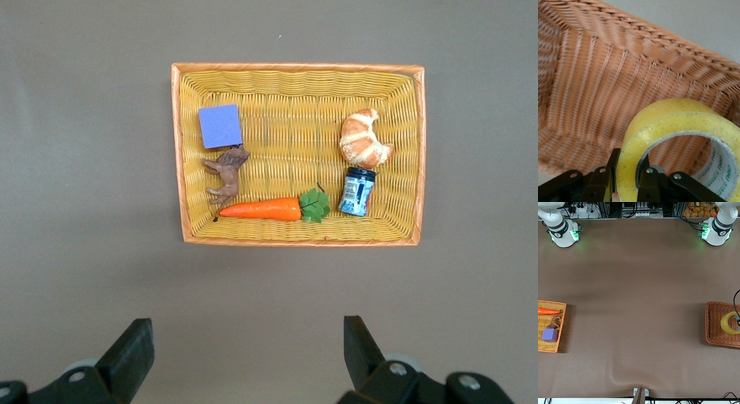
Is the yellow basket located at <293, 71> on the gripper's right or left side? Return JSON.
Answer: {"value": "right"}
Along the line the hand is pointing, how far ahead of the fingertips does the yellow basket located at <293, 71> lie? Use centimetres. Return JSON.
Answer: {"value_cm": 35.8}
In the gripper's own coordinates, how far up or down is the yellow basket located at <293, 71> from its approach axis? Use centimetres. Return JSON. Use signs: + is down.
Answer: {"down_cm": -22.1}
